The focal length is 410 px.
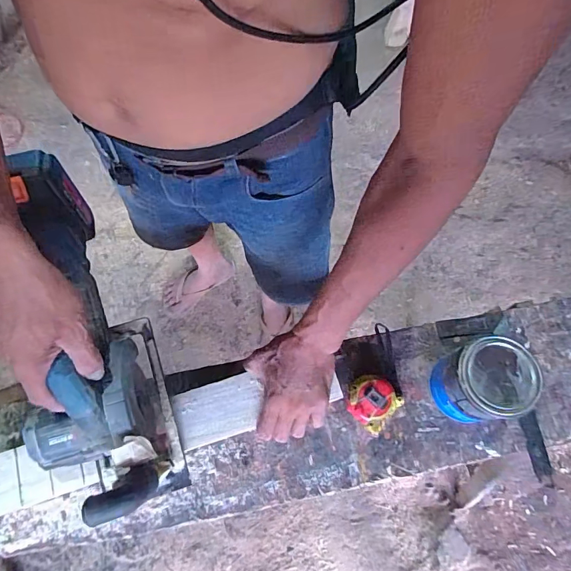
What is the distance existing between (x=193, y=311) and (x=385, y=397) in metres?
0.91

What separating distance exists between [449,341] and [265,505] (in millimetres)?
380

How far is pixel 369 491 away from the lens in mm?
1212

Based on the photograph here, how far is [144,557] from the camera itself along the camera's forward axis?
1.14 meters

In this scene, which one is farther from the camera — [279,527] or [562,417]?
[279,527]

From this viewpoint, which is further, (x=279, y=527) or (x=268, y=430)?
(x=279, y=527)

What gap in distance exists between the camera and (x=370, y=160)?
158.2cm

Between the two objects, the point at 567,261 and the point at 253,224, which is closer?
the point at 253,224

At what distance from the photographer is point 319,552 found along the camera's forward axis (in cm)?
116.2

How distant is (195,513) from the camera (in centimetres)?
58.9

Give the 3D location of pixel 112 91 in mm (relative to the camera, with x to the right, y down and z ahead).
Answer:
(-143, -160, 340)

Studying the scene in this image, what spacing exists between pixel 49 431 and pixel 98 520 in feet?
0.38

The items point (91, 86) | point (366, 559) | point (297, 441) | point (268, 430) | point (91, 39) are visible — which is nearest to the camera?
point (91, 39)

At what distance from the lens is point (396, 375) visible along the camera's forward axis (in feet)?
2.15

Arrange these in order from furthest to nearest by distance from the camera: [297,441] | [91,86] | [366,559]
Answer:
[366,559], [297,441], [91,86]

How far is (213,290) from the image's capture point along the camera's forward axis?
1.41 metres

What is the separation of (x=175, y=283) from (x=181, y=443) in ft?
2.89

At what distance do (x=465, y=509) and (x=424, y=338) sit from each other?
80.0 centimetres

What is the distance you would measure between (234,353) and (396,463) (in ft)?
2.64

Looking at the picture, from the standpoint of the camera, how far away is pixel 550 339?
27.04 inches

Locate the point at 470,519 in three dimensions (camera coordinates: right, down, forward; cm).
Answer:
(53.5, 67.8, 119.3)

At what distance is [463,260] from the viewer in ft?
4.74

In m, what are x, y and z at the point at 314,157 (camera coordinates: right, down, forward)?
(0.034, -0.150, 0.485)
